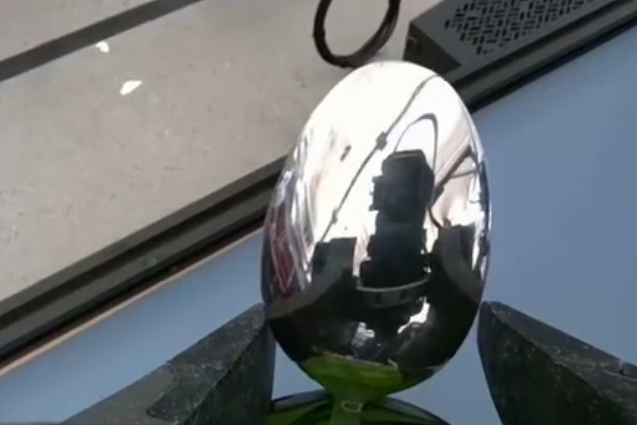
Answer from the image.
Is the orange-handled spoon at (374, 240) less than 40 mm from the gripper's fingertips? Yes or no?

yes

